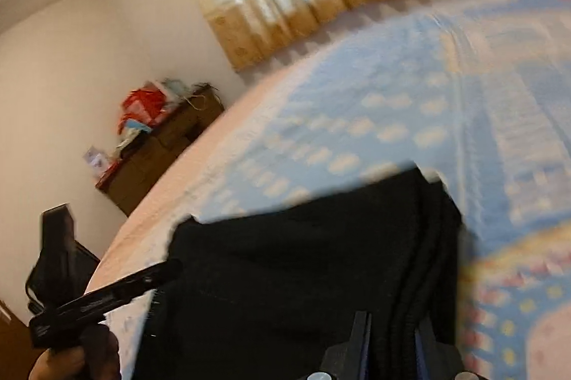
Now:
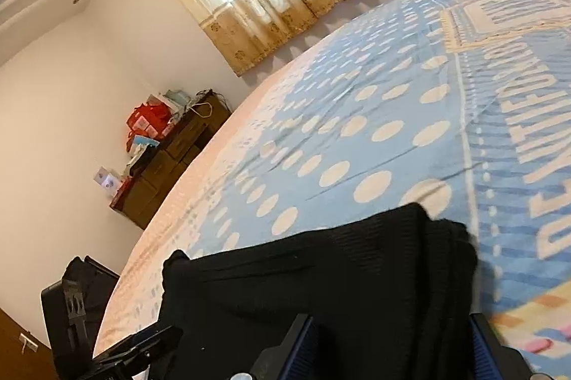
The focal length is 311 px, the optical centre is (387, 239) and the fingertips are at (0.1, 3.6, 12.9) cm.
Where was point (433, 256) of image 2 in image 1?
[428, 211]
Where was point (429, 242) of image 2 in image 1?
[425, 201]
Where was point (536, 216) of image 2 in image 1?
[511, 197]
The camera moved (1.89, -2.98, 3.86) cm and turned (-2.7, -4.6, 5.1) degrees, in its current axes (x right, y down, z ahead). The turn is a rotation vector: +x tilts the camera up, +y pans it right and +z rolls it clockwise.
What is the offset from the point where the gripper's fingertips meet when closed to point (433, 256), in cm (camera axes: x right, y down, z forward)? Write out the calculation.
In image 1: (428, 211)
Lens distortion: small
Without the rotation = (428, 211) rotated by (2.7, 4.6, -5.1) degrees = (451, 191)
Parallax in y = 191 - 256 = -65 px
Pixels from centre = 191 - 239 = -48 px
Depth = (focal length * move down - pixels from centre * move ahead) / parallax = (311 * (-2.98) - (-48) * 3.86) / (-65) = (-926.78 - (-185.28)) / (-65) = -741.5 / (-65) = 11.4 cm
Right of the camera = (x - centre x) * depth / focal length = (433 - 387) * 11.4 / 311 = 1.7 cm
Down from the camera = (y - centre y) * depth / focal length = (256 - 239) * 11.4 / 311 = 0.6 cm
From the fingertips = (right, down, depth) - fingertips = (1.7, 0.6, 11.4) - (0.1, 3.6, 12.9) = (1.6, -3.0, -1.5) cm
If I closed now, would that point be between the fingertips? no
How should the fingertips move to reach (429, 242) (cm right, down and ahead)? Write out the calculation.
In image 1: (425, 201)
Lens distortion: small
Without the rotation = (425, 201) rotated by (2.7, 4.6, -5.1) degrees = (447, 181)
Parallax in y = 181 - 242 = -61 px
Pixels from centre = 181 - 239 = -58 px
Depth = (focal length * move down - pixels from centre * move ahead) / parallax = (311 * (-2.98) - (-58) * 3.86) / (-61) = (-926.78 - (-223.88)) / (-61) = -702.9 / (-61) = 11.5 cm
Right of the camera = (x - centre x) * depth / focal length = (429 - 387) * 11.5 / 311 = 1.6 cm
Down from the camera = (y - centre y) * depth / focal length = (242 - 239) * 11.5 / 311 = 0.1 cm
From the fingertips = (right, down, depth) - fingertips = (1.6, 0.1, 11.5) - (0.1, 3.6, 12.9) = (1.5, -3.5, -1.4) cm
If I closed now, would that point be between the fingertips? no
